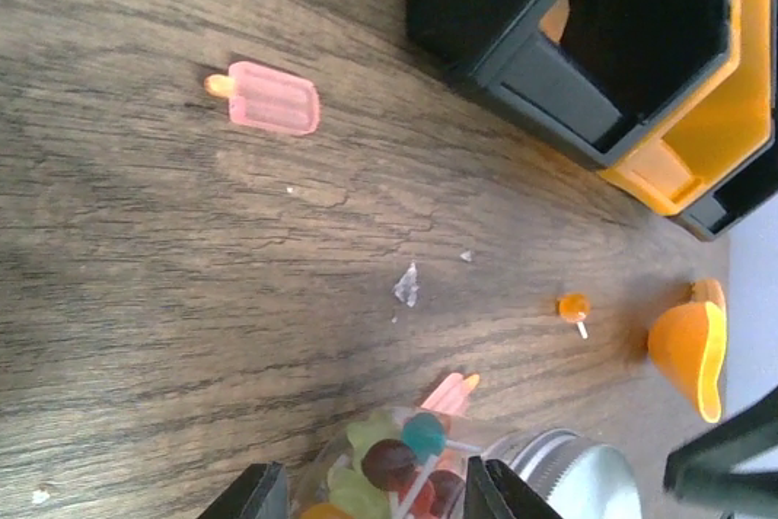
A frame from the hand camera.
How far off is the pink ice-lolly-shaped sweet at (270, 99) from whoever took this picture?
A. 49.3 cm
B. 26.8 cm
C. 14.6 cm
C
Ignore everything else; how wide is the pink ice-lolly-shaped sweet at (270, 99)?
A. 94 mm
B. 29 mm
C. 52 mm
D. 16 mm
D
